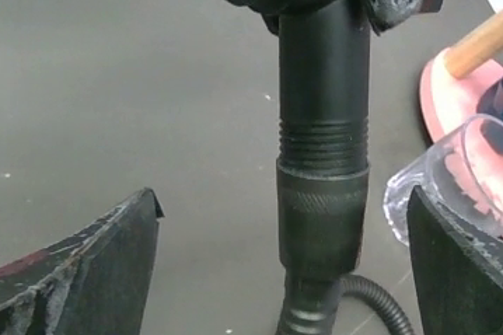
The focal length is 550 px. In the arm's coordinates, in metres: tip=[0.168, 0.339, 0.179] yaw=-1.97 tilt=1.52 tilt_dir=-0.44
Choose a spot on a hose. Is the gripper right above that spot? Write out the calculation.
Hose: pixel (308, 304)
Going straight down, the gripper lands at: (284, 202)
Offset right in the picture ≈ 0.003 m
Offset up in the picture ≈ -0.029 m
Picture right, in the arm's axes = (cos(yaw), sin(yaw)) = (cos(-1.97), sin(-1.97)) = (-0.389, -0.921)
Picture up, in the arm's axes = (-sin(yaw), cos(yaw)) = (0.921, -0.389)
Move = offset right * picture right + offset up * picture up = 0.003 * (-0.389, -0.921) + (-0.029) * (0.921, -0.389) = (-0.028, 0.009) m
Target = tip + move = (0.168, 0.339) + (-0.028, 0.009) = (0.140, 0.348) m
Length of the move = sqrt((-0.028)^2 + 0.009^2) = 0.029 m
Lined up (within 0.02 m)? 0.029 >= 0.02, so no
